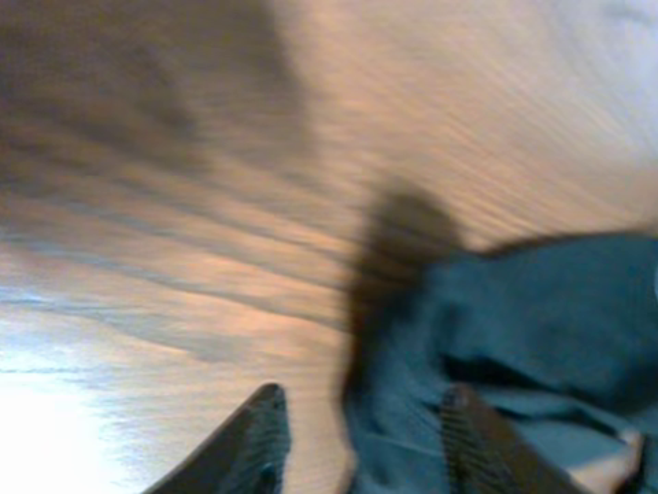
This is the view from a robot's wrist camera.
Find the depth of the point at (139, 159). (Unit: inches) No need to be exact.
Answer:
5 inches.
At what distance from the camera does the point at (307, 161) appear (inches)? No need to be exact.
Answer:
7 inches.
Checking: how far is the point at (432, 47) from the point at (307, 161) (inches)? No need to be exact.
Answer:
3 inches.
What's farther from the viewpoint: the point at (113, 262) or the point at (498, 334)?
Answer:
The point at (498, 334).
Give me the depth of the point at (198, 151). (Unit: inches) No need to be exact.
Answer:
6 inches.
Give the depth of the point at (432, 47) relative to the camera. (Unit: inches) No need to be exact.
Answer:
8 inches.
